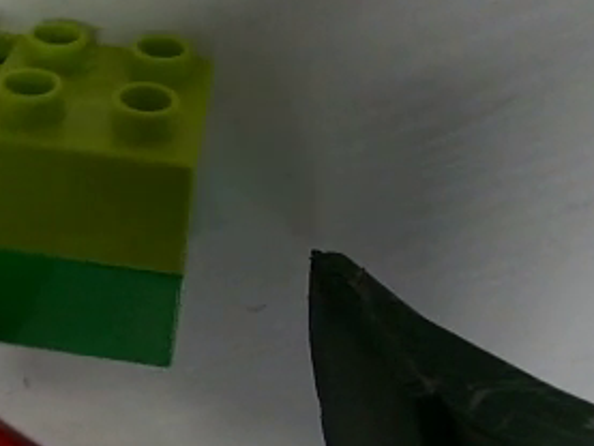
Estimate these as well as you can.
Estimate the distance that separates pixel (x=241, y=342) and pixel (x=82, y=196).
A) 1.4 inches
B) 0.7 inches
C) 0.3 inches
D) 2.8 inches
D
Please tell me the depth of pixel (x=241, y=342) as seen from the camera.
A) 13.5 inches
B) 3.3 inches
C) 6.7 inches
C
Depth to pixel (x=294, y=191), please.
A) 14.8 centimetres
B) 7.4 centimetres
A
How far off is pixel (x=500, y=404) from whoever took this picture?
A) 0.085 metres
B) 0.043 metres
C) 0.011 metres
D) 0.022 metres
A
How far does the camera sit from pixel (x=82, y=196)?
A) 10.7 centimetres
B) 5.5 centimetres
A
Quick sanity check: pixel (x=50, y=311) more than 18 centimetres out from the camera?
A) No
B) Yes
A
